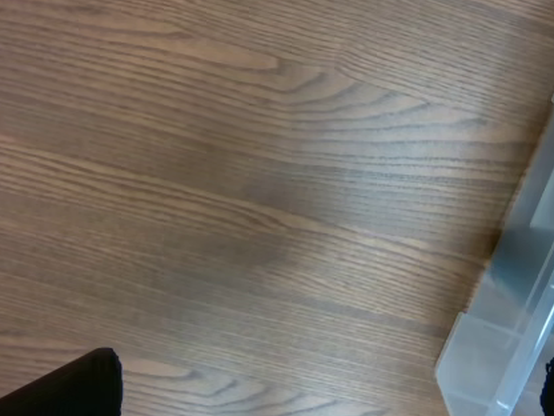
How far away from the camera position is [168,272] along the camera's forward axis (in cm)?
39.8

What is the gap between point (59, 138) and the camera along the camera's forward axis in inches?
15.39

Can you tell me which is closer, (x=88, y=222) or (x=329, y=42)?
(x=329, y=42)

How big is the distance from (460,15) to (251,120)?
0.199m

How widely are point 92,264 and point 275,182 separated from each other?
0.578 ft

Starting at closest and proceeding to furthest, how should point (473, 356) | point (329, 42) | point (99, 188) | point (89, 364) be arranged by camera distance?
point (89, 364)
point (473, 356)
point (329, 42)
point (99, 188)

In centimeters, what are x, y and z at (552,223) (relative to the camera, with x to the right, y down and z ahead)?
(18.9, 1.0, 27.3)

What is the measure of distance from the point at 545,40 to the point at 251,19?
9.94 inches

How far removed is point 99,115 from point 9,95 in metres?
0.073

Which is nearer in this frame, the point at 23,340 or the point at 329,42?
the point at 329,42

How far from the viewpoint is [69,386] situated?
82 mm

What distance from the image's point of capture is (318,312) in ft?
1.283

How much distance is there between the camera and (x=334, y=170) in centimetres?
37.5

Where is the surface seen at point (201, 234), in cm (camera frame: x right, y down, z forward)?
(-6.4, 2.3, 39.1)

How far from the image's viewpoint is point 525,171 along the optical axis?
361mm

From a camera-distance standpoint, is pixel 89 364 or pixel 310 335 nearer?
pixel 89 364

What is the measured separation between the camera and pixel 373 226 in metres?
0.377

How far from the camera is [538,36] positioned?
347 mm

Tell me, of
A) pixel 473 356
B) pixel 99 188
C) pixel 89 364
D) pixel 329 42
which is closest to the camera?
pixel 89 364

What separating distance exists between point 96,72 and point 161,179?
0.101 meters

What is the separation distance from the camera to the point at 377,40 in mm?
360

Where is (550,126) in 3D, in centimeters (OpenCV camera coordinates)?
(23.9, -7.2, 35.0)

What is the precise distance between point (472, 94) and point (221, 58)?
0.215 meters
